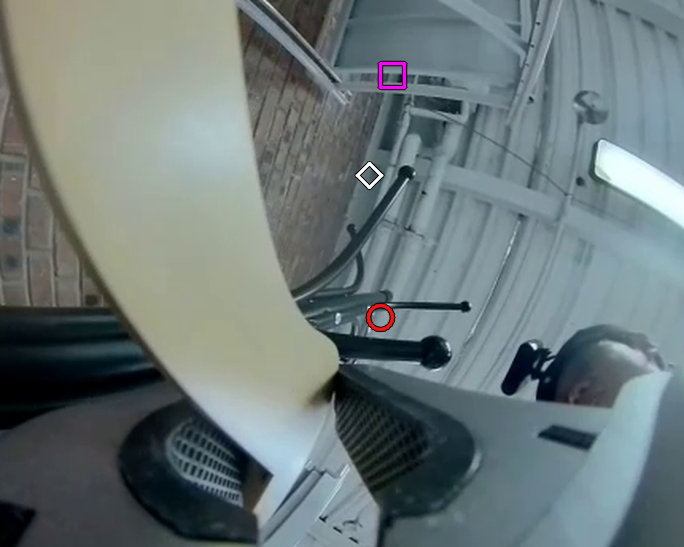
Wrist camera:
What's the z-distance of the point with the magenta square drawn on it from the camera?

Seen from the camera, the point with the magenta square drawn on it lies at a depth of 1.24 meters.

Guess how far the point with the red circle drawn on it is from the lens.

The estimated depth of the point with the red circle drawn on it from the camera is 1.43 meters.

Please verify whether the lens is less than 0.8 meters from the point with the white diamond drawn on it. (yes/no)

no

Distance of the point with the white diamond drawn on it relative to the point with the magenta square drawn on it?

The actual distance between the point with the magenta square drawn on it and the point with the white diamond drawn on it is close to 0.68 meters.

